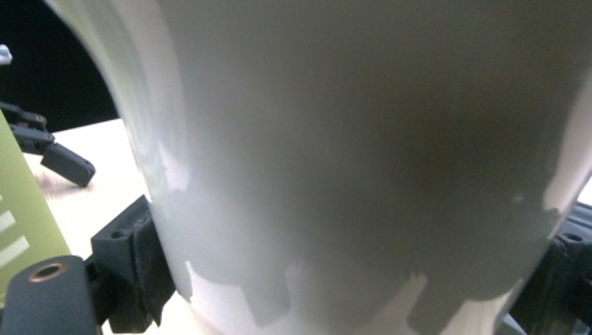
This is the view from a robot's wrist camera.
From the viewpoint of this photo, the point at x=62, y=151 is 10.0 in away.
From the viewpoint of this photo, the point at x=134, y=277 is 2.6 in away.
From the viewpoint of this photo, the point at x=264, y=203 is 1.9 in away.
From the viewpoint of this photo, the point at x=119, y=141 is 14.2 in away.
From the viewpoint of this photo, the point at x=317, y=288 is 2.2 in away.
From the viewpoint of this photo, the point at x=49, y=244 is 5.6 in away.
